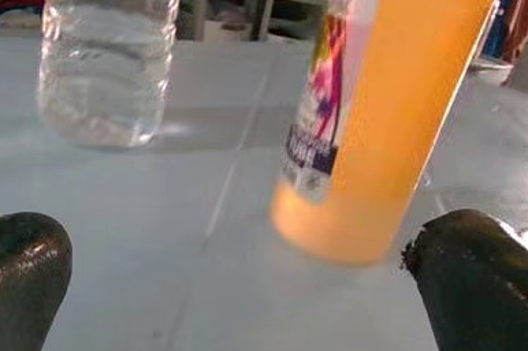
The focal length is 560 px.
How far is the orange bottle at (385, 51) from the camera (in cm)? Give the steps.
Real size ≈ 5.2 cm
Endpoints: (323, 26), (461, 82)
Size in pixels = √((461 - 323)² + (82 - 26)²) = 149 px
Depth = focal length · real size / size in pixels = 560 · 5.2 / 149 = 19.5 cm
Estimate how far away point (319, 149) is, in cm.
21.2
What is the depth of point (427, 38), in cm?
18.5
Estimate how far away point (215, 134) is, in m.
0.317
